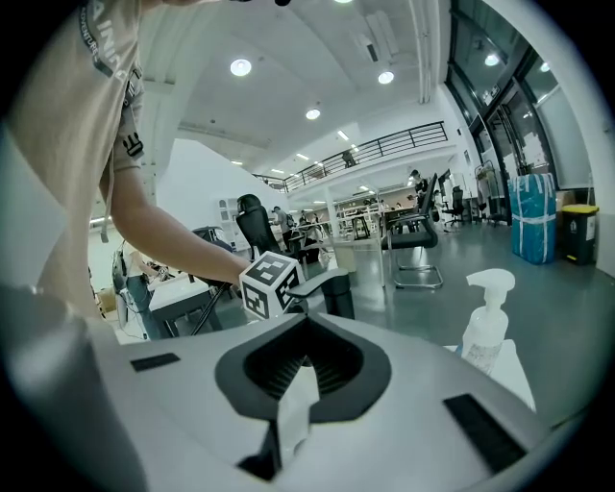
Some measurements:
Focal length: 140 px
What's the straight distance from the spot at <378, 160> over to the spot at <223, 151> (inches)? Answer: 295.1 inches
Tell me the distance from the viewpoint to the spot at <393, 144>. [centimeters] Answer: 438.2 centimeters
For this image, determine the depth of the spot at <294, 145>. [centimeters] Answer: 712.8 centimeters
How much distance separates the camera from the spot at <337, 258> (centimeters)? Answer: 192.8 centimeters
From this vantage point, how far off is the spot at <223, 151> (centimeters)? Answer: 632.2 centimeters
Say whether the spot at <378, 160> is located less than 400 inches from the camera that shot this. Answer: yes
